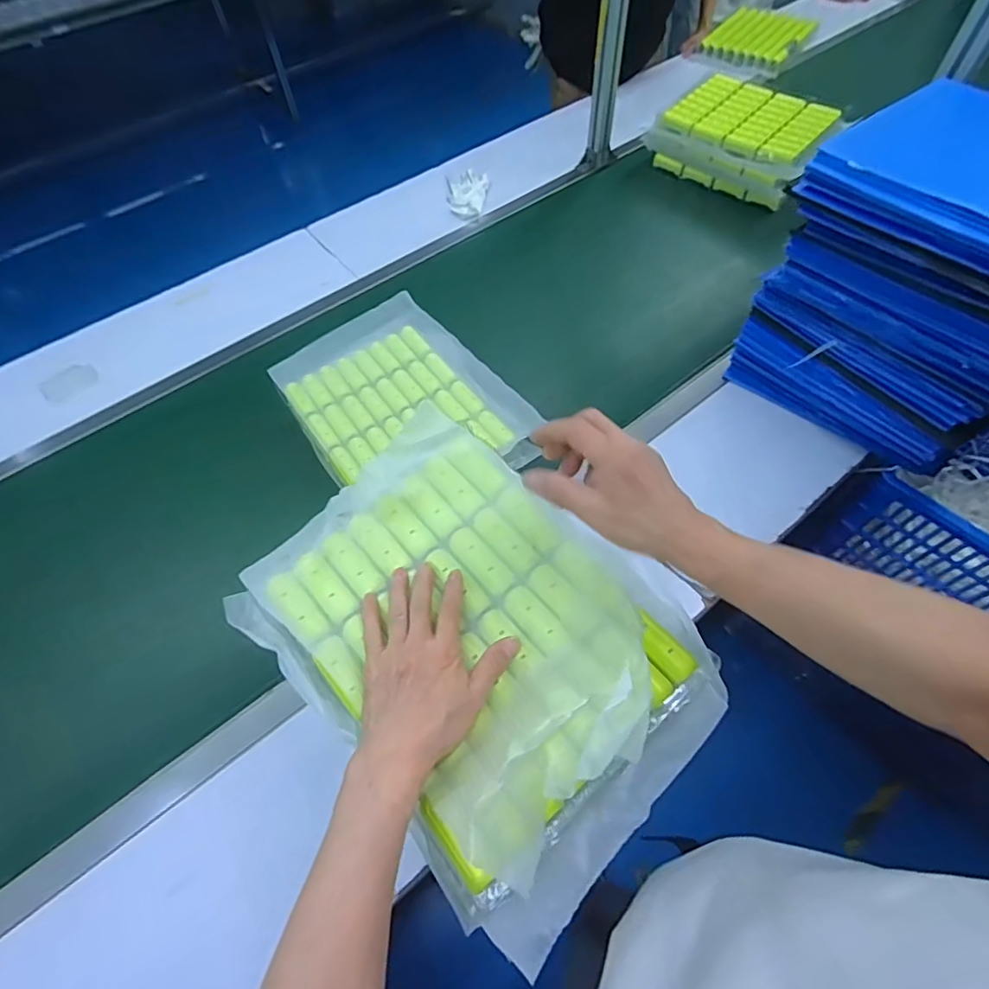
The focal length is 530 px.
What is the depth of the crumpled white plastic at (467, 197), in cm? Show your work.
Opposite edges: (469, 169), (469, 220)
True size ≈ 12.5 cm
Apparent size = 220 - 169 = 51 px
Distance = focal length × true size / apparent size = 530 × 12.5 / 51 = 129.9 cm
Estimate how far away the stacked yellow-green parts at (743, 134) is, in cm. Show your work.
Opposite edges: (645, 145), (841, 113)
True size ≈ 46.9 cm
Apparent size = √((841 - 645)² + (145 - 113)²) = 199 px
Distance = focal length × true size / apparent size = 530 × 46.9 / 199 = 124.9 cm
